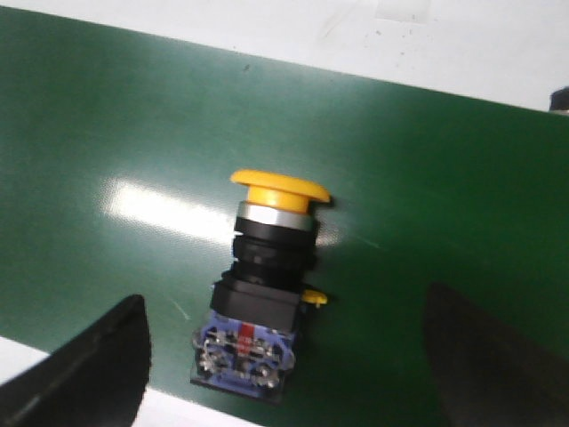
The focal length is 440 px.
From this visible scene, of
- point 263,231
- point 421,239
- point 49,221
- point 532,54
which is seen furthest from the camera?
point 532,54

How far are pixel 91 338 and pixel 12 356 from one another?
140 millimetres

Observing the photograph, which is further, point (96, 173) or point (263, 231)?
point (96, 173)

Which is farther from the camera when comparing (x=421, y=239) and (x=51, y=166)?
(x=51, y=166)

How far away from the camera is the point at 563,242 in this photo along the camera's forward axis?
0.17 m

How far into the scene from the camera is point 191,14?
267 mm

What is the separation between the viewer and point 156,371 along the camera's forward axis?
17.9 centimetres

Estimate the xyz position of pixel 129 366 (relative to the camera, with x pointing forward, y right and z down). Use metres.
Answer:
(0.099, -0.034, 0.037)

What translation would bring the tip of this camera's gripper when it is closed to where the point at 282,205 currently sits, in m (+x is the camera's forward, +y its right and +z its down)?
(0.040, -0.003, -0.031)

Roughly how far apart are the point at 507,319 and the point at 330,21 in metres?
0.19

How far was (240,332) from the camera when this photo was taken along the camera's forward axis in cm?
14.4

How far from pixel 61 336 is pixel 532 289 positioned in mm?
189

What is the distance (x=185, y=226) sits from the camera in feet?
0.61

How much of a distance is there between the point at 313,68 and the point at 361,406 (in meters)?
0.14

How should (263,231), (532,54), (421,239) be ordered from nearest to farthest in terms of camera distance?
(263,231)
(421,239)
(532,54)

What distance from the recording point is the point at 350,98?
184mm

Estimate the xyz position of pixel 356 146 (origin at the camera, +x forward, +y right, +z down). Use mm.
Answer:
(181, 31, -24)

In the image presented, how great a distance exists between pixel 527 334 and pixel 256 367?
0.10 meters

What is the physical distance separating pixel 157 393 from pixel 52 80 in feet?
0.48

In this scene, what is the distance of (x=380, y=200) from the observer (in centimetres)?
17.7

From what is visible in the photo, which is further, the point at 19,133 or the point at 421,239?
the point at 19,133

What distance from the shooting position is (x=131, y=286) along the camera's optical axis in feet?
0.61

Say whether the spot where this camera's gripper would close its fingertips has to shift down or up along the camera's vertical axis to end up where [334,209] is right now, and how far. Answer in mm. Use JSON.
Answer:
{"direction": "up", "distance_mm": 29}

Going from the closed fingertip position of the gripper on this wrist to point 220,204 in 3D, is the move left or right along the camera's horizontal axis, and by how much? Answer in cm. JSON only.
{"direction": "left", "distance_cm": 2.9}

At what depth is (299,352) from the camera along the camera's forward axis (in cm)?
17.3

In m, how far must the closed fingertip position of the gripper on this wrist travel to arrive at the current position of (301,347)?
0.06

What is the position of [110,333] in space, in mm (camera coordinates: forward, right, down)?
(92, -36, 27)
